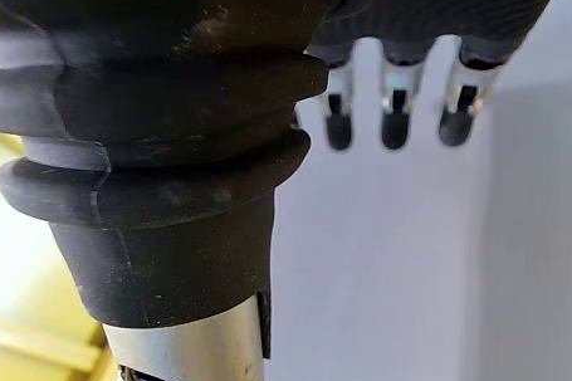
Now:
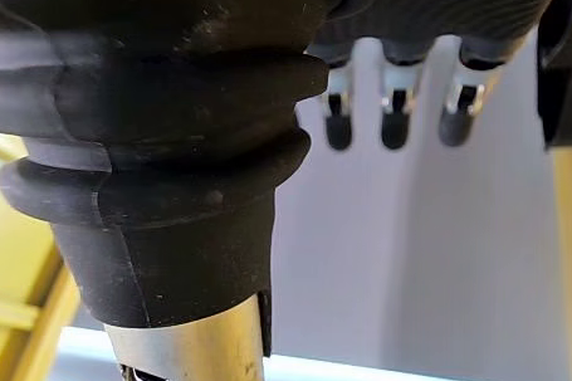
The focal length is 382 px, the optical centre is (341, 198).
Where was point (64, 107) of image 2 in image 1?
on the gripper
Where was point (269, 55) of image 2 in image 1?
on the gripper
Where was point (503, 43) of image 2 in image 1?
on the gripper
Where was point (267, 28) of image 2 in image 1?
on the gripper
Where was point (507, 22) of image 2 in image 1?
on the gripper
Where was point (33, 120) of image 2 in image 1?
on the gripper
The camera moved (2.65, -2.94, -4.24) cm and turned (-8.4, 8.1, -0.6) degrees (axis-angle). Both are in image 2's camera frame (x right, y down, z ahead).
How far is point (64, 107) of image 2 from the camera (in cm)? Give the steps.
Match in image 1: it moves with the camera, so can't triangulate
Depth: about 5.0 cm
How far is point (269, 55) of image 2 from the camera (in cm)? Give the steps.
Match in image 1: it moves with the camera, so can't triangulate
Depth: about 6.0 cm
